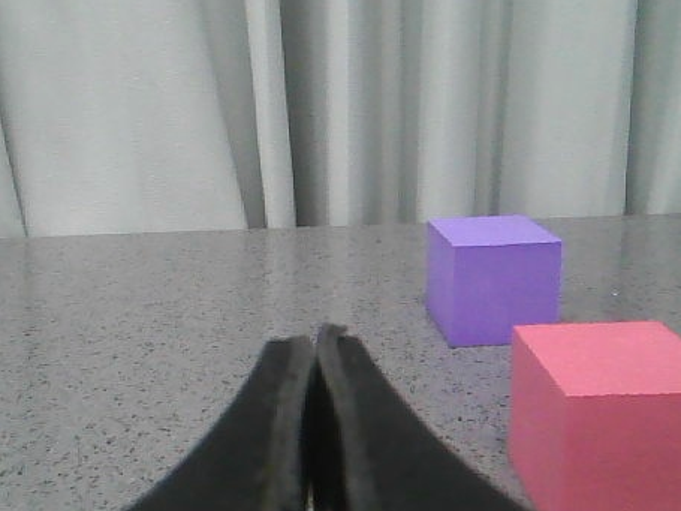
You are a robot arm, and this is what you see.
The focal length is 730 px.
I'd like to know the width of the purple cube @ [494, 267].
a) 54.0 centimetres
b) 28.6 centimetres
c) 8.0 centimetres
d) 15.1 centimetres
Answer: c
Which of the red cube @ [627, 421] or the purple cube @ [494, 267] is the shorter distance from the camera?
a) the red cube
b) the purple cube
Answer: a
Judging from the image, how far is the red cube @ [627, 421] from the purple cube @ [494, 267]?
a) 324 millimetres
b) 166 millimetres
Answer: b
